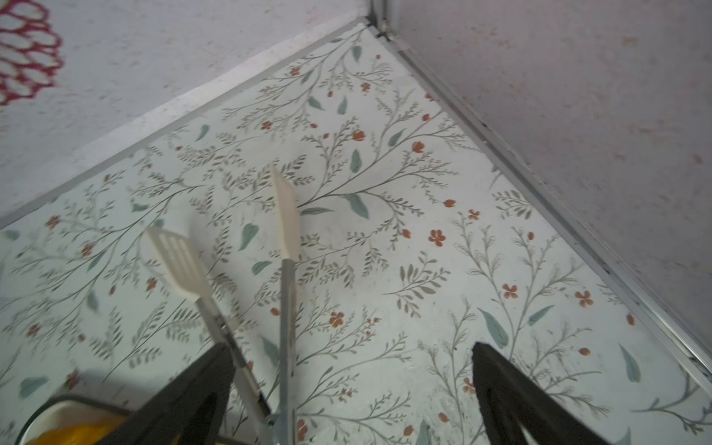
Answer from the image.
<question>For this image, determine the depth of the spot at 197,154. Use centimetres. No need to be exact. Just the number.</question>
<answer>33</answer>
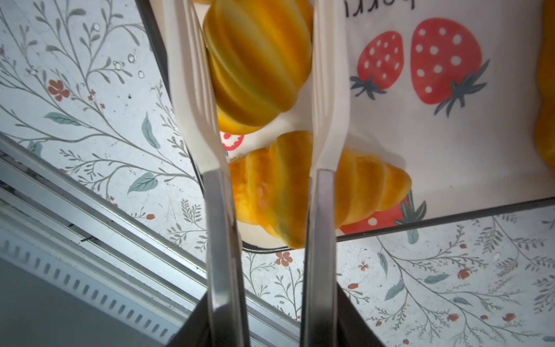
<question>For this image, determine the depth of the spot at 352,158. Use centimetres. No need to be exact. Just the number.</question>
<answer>13</answer>
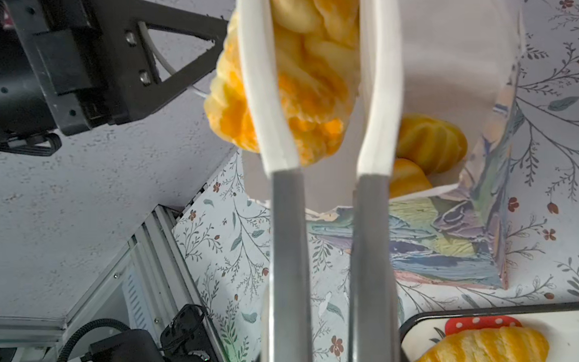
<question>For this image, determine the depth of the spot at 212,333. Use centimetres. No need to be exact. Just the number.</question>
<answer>51</answer>
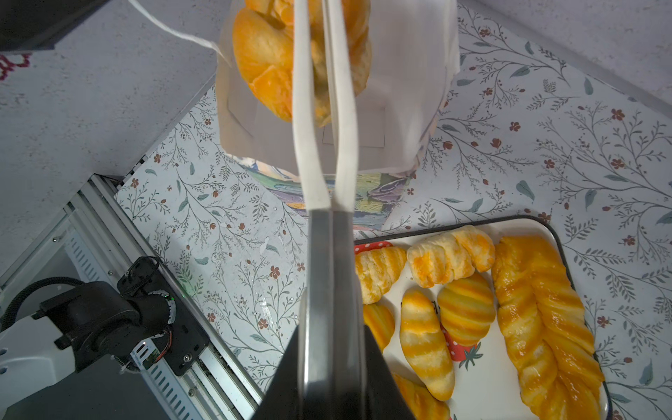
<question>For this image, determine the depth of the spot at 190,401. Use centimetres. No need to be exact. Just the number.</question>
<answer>38</answer>
